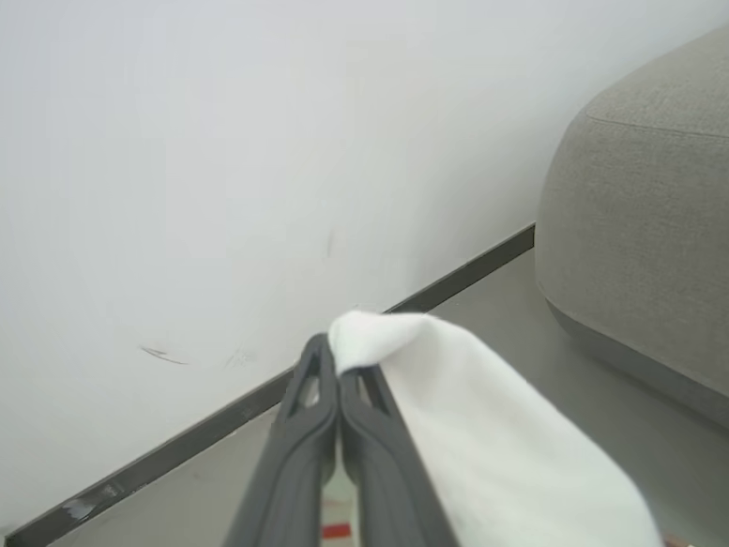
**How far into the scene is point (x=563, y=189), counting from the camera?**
roughly 499 mm

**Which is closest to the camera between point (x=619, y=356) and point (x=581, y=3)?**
point (x=619, y=356)

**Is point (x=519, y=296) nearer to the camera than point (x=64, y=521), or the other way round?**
point (x=64, y=521)

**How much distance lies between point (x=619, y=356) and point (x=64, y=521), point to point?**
roughly 765 mm

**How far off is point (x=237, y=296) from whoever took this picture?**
roughly 622 mm

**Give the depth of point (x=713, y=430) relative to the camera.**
roughly 517 mm

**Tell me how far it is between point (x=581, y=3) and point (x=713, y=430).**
roughly 637 mm

